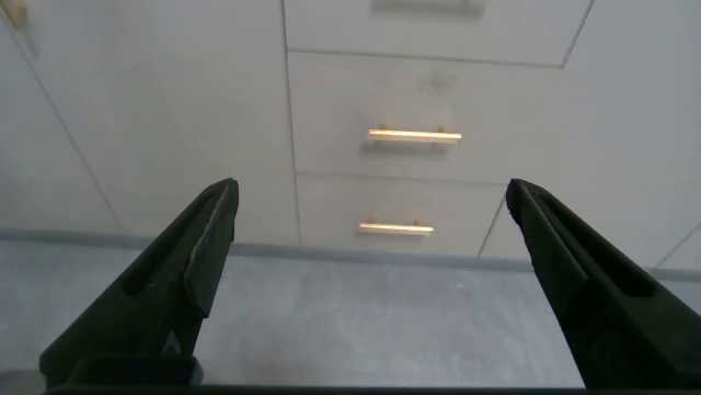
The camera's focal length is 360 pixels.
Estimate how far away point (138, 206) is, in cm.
76.5
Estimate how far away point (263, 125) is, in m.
0.610
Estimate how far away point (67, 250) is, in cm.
85.5
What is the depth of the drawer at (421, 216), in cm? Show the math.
Physical size ≈ 39.7 cm
Edge pixels: (299, 209), (491, 221)
Size in pixels = √((491 − 299)² + (221 − 209)²) = 192 px
Depth = focal length × physical size / size in pixels = 360 × 39.7 / 192 = 74.4 cm
